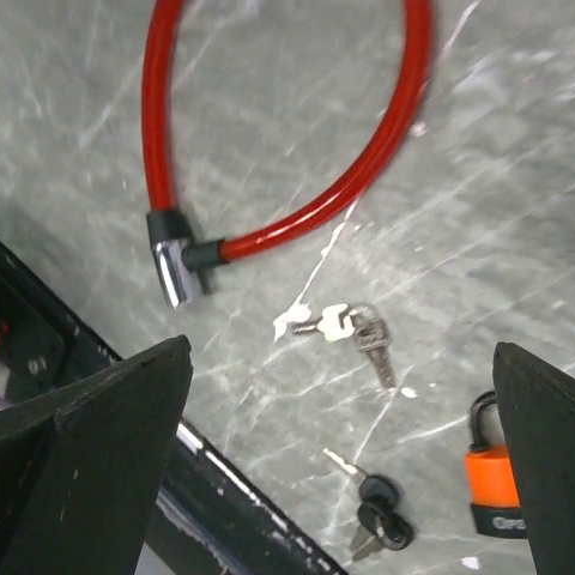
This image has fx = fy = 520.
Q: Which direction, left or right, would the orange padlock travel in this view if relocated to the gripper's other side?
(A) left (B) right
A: A
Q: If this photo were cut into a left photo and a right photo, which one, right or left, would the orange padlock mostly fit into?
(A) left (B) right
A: B
